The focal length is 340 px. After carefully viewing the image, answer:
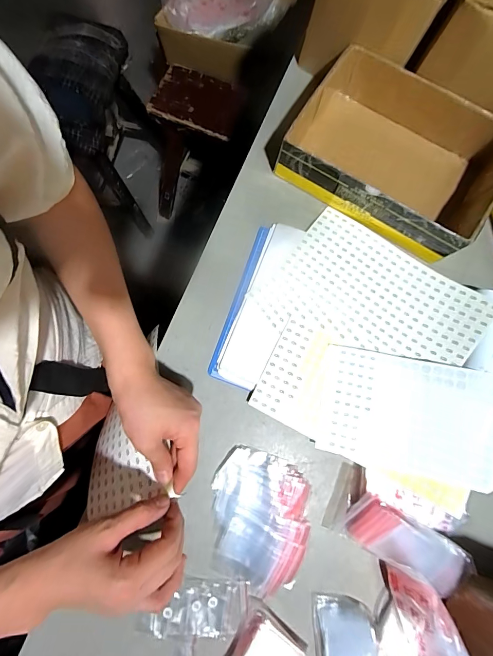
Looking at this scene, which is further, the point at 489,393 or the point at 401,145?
the point at 401,145

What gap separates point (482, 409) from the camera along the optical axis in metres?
0.402

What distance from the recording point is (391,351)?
443 mm

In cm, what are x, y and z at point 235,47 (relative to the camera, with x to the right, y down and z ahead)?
(-3.0, -68.9, 75.8)

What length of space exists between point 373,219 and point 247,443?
1.069 feet

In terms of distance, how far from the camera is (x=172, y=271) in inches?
53.17

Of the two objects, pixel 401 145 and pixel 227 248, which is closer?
pixel 227 248

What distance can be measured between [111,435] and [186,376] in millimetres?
117

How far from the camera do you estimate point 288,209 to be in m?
0.462

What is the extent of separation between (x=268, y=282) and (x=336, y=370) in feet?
0.451

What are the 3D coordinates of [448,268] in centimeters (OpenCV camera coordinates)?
(28.3, -9.2, 50.8)

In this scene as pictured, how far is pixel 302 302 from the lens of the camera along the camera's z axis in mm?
446

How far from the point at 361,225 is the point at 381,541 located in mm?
369

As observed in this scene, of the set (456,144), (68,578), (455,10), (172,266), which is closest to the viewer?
(68,578)

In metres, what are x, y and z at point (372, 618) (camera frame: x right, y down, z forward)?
(0.128, 0.299, 0.408)

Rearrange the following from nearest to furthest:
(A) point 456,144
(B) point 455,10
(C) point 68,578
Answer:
(C) point 68,578, (B) point 455,10, (A) point 456,144

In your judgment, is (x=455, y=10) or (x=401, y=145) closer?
(x=455, y=10)

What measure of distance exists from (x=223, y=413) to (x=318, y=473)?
0.129 meters

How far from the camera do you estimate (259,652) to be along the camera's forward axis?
386 mm

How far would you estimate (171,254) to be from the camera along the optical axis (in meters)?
1.332

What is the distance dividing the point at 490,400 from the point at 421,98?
385mm

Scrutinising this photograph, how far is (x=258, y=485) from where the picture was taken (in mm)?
416

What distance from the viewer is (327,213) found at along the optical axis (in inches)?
18.28
